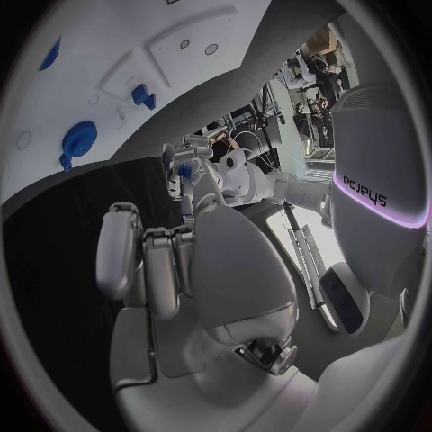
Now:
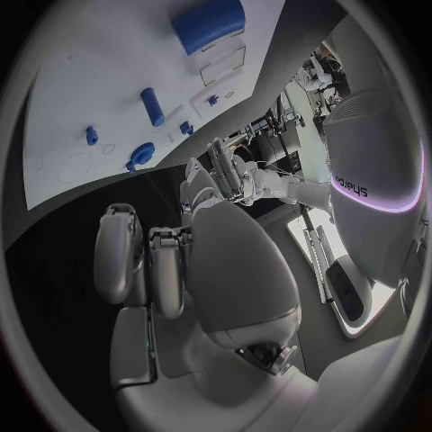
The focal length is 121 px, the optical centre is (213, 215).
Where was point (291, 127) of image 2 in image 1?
[272, 123]
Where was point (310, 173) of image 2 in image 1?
[289, 169]
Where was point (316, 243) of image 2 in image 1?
[302, 244]
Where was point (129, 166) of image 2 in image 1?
[62, 161]
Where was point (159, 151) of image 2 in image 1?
[107, 137]
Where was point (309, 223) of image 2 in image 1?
[294, 223]
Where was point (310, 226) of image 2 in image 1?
[295, 226]
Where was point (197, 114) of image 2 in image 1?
[160, 75]
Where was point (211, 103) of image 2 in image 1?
[184, 54]
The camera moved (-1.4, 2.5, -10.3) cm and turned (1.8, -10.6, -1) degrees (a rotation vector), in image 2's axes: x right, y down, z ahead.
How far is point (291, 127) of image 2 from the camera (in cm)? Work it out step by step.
In image 1: (272, 123)
Lens distortion: too large to triangulate
Depth by eye ≈ 143.7 cm
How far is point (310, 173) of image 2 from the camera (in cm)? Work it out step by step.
In image 1: (289, 169)
Lens distortion: too large to triangulate
Depth by eye ≈ 357.2 cm
